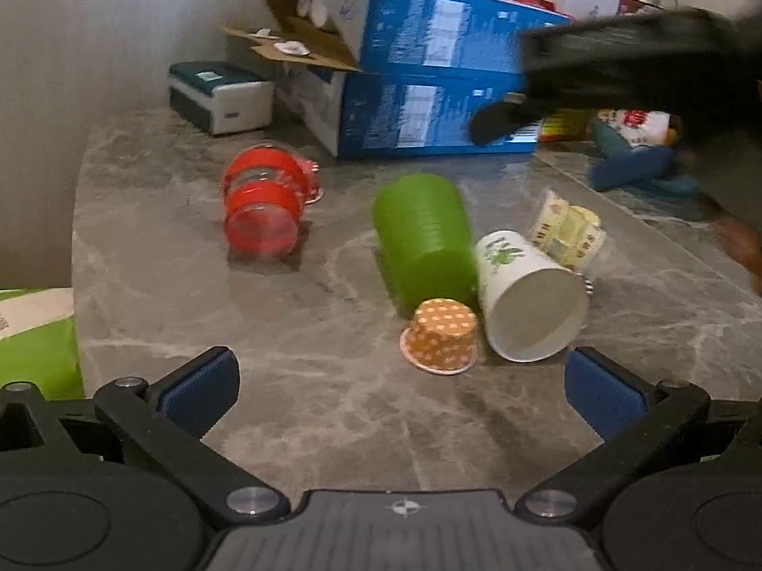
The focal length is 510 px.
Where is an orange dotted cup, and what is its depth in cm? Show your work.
Location: (440, 334)
Edge pixels: (439, 298), (439, 374)
Size in the image = 374 − 298 = 76 px
True size ≈ 4.8 cm
Distance = focal length × true size ÷ size in the image = 510 × 4.8 ÷ 76 = 32.2 cm
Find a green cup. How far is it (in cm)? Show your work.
Location: (421, 221)
Edge pixels: (381, 250), (470, 233)
Size in the image = √((470 − 381)² + (250 − 233)²) = 91 px
True size ≈ 6.4 cm
Distance = focal length × true size ÷ size in the image = 510 × 6.4 ÷ 91 = 35.9 cm
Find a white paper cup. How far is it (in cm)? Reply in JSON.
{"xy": [534, 304], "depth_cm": 30.4}
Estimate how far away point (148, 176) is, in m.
0.463
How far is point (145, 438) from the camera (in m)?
0.071
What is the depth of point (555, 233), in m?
0.381
